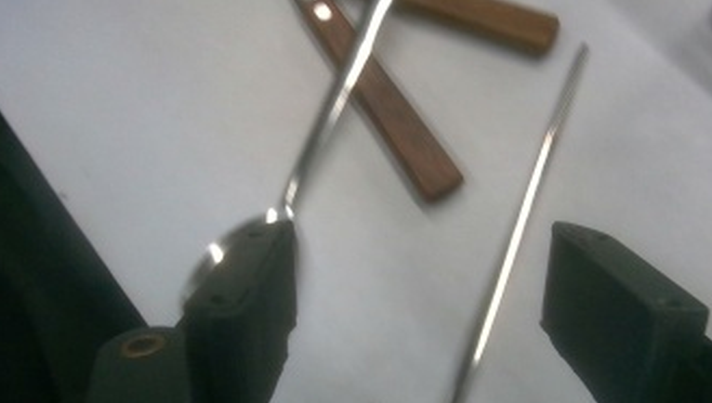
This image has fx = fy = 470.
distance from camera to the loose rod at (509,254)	0.166 m
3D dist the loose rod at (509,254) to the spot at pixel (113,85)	0.175 m
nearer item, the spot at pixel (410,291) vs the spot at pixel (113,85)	the spot at pixel (410,291)
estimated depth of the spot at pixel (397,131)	0.172 m
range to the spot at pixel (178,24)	0.208 m
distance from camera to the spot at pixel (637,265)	0.078 m
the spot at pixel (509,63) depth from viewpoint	0.185 m
